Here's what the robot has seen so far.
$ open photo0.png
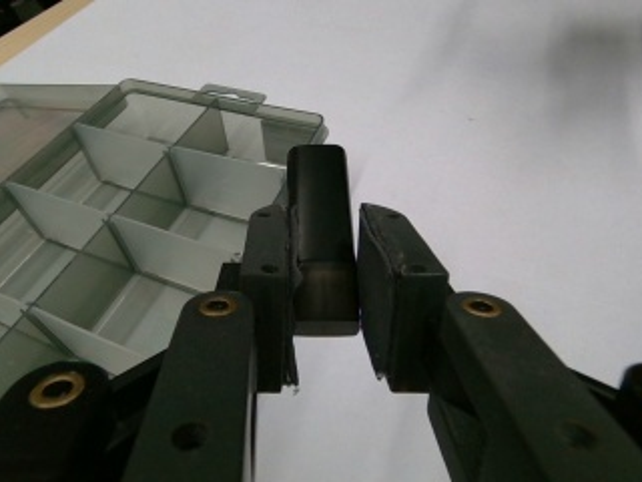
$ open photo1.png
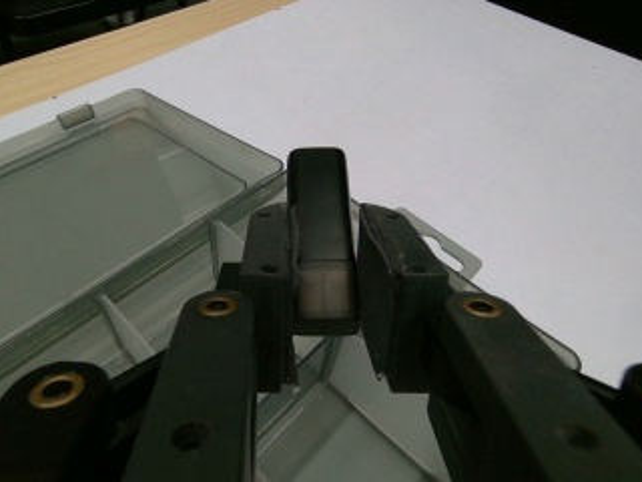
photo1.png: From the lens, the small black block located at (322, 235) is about 12.0 cm away.
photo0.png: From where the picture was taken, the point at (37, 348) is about 16.3 cm away.
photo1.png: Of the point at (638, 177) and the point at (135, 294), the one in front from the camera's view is the point at (135, 294).
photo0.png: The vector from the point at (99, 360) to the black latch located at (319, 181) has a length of 12.0 cm.
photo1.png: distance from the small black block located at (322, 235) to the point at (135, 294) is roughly 9.7 cm
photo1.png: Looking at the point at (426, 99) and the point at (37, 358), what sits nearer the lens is the point at (37, 358).
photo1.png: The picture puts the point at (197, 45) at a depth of 32.2 cm.
